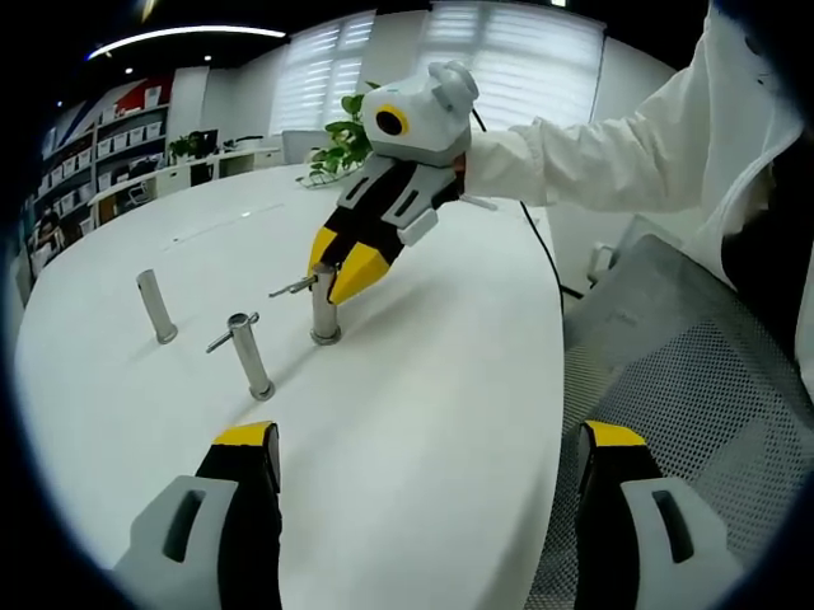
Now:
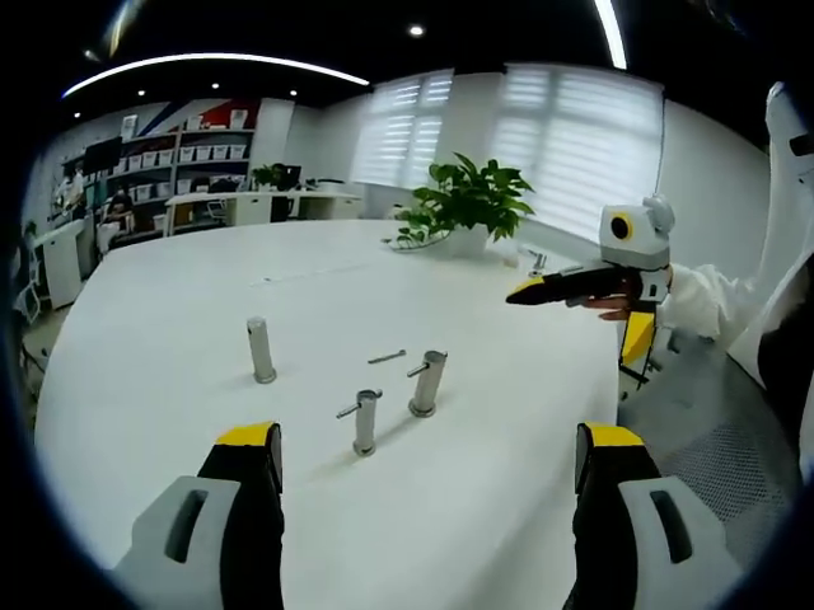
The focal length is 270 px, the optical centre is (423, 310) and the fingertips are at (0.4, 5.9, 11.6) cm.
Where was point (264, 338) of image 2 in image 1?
[156, 291]
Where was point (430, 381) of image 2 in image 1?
[323, 297]
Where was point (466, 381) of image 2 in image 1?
[377, 300]
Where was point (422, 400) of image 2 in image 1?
[321, 323]
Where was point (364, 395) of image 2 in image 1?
[235, 321]
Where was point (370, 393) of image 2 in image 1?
[242, 316]
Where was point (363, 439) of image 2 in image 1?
[254, 378]
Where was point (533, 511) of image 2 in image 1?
[482, 447]
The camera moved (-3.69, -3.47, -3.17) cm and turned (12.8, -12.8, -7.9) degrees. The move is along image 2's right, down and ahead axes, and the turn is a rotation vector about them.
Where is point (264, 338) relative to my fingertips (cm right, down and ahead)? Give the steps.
Match in image 1: (156, 291)
Lens distortion: too large to triangulate
Depth by eye: about 22.0 cm
Right of the camera: about -14.9 cm
Down from the camera: about 2.7 cm
From the fingertips = (right, down, depth) - fingertips = (-14.9, 2.7, 22.0) - (0.4, 5.9, 11.6) = (-15.3, -3.2, 10.4) cm
Would closing now pinch that exact spot? no
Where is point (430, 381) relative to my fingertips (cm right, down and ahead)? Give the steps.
Match in image 1: (323, 297)
Lens distortion: too large to triangulate
Depth by eye: about 22.8 cm
Right of the camera: about 0.6 cm
Down from the camera: about 6.2 cm
From the fingertips = (right, down, depth) - fingertips = (0.6, 6.2, 22.8) - (0.4, 5.9, 11.6) = (0.2, 0.3, 11.2) cm
Would closing now pinch that exact spot? no
